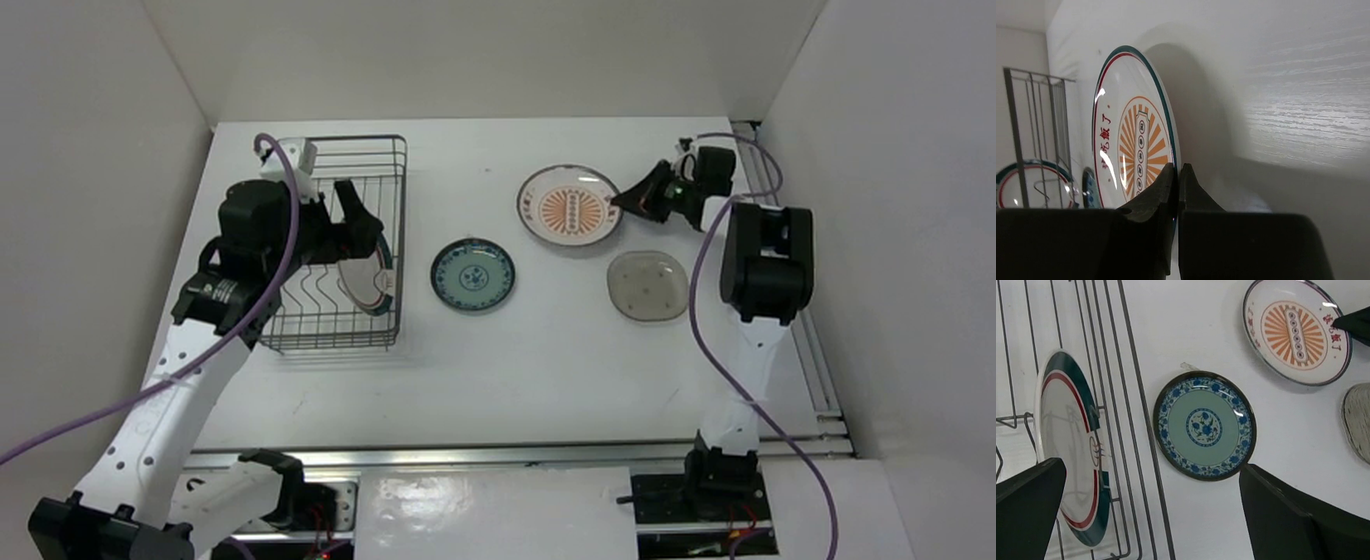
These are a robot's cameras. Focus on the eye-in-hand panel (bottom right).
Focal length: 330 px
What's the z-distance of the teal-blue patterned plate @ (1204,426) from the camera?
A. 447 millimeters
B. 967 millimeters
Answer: A
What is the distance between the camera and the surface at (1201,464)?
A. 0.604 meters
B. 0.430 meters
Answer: B
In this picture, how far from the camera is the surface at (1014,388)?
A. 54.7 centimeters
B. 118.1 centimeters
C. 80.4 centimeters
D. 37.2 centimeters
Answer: D
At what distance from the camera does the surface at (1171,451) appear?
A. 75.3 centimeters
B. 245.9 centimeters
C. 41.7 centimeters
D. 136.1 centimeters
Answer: C
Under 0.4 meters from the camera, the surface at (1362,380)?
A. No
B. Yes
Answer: A
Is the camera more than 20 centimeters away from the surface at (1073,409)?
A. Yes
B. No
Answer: A
